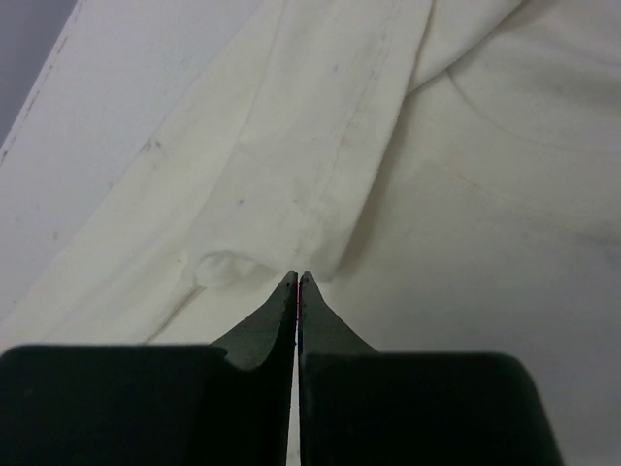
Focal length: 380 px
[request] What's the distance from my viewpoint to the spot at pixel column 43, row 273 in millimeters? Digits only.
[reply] 328
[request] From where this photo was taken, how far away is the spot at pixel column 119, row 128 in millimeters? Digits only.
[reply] 284
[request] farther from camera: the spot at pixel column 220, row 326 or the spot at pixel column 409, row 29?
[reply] spot at pixel column 220, row 326
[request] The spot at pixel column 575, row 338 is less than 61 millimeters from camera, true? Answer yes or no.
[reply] No.
